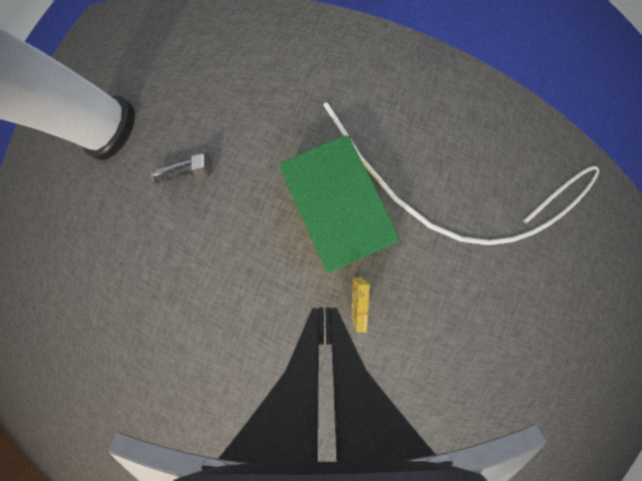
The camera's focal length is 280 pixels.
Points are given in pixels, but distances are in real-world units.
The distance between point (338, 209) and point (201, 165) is 14.2 cm.
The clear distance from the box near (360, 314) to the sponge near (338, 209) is 1.6 cm.
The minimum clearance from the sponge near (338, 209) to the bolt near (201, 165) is 7.9 cm.
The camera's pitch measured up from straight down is 3°.
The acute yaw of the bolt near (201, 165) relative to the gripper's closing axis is 6°.
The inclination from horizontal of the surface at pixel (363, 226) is 0°.
